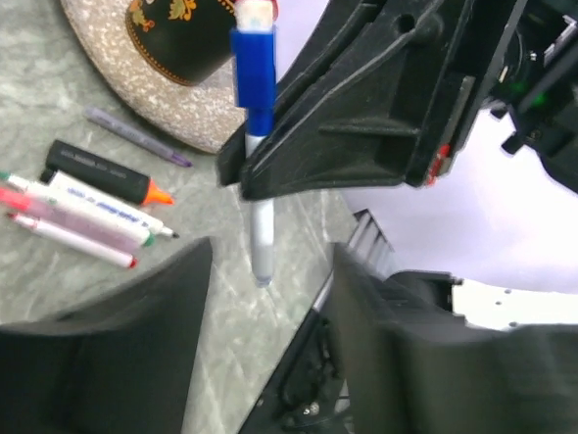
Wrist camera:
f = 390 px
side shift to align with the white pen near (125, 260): left by 4 in
